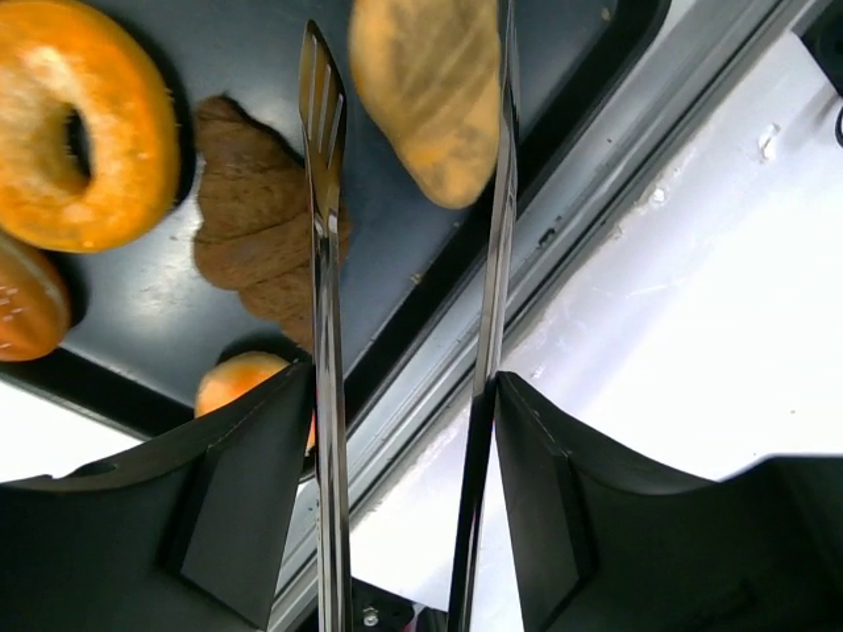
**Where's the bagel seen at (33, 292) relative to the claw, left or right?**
left

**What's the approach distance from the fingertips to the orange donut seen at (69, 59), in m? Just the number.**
0.113

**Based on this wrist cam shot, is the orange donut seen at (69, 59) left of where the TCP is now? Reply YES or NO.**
YES

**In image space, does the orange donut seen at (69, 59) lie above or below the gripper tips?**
above

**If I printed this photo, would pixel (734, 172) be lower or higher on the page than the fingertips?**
higher

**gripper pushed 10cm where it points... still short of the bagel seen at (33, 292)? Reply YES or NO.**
NO

